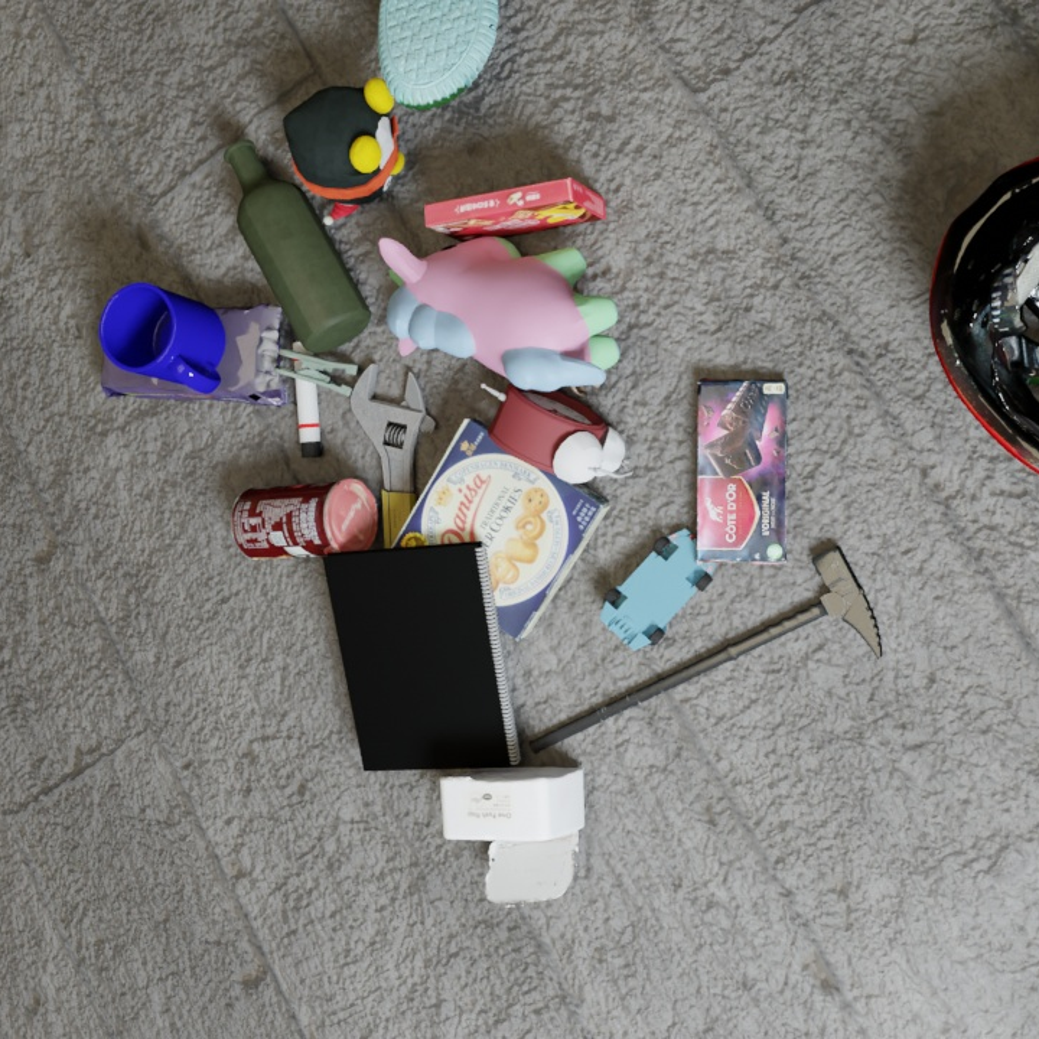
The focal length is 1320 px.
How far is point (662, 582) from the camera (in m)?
1.112
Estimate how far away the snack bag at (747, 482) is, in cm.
109.4
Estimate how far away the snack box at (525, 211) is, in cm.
112.6
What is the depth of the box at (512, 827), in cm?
114.6
